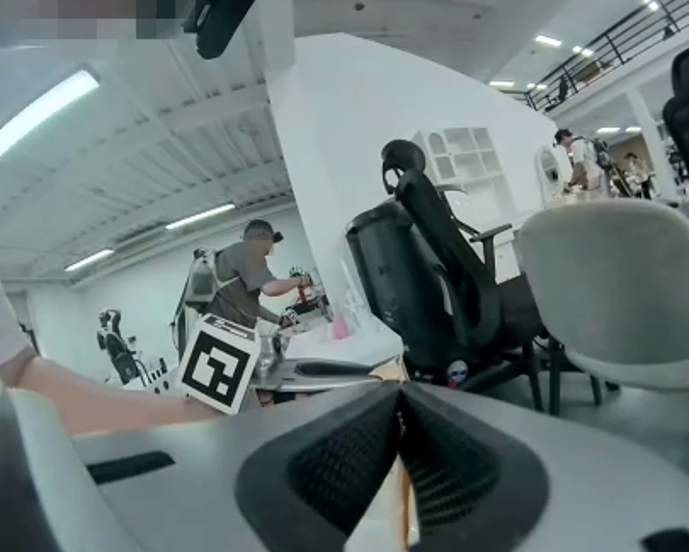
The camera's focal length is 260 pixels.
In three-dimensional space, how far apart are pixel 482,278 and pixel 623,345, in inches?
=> About 18.6 in, straight-line.
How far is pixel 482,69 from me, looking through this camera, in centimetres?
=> Its depth is about 457.8 cm.
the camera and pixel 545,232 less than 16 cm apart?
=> No
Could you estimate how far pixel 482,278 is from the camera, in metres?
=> Close to 0.696 m.
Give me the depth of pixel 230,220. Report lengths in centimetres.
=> About 406.3 cm.
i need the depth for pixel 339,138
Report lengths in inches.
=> Pixel 339,138 sits about 90.1 in away.
